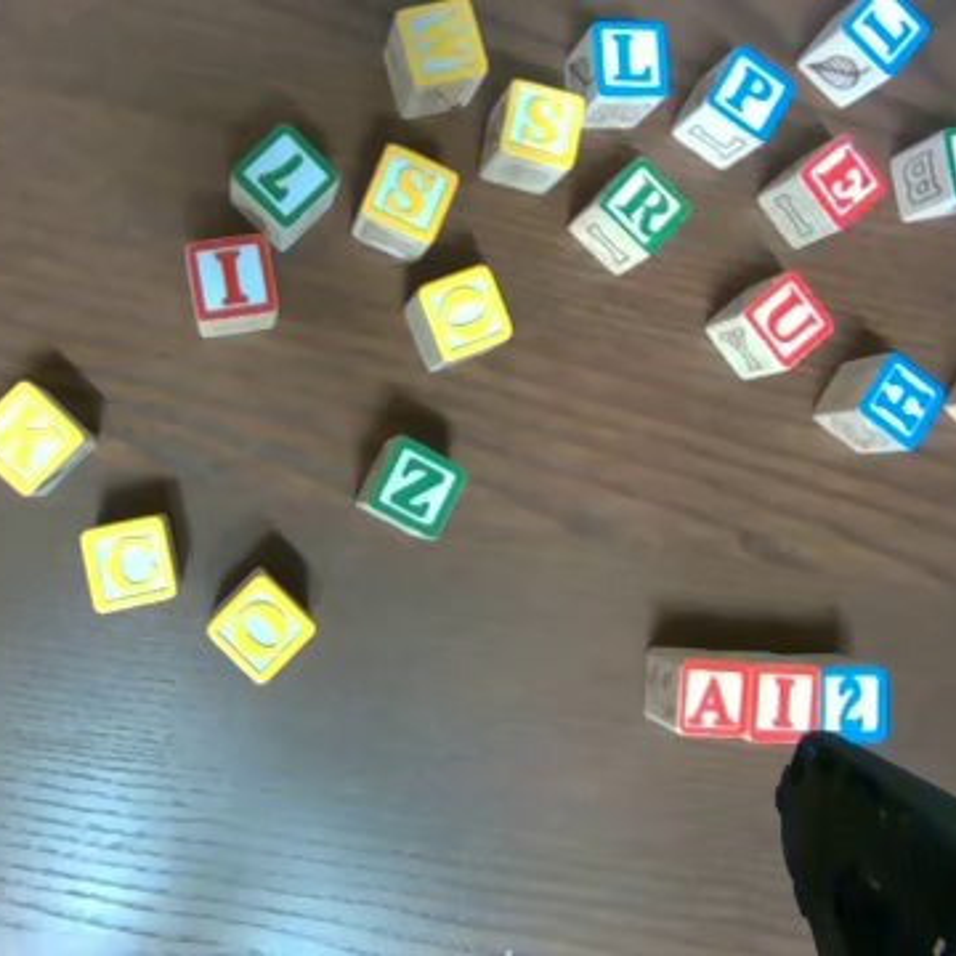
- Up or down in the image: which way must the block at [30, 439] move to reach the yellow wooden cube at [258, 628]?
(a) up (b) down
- (b)
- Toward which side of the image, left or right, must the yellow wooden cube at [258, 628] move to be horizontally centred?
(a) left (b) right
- (b)
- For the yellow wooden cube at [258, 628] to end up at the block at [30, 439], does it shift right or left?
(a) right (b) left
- (b)
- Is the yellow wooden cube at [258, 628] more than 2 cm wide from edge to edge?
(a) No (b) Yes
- (b)
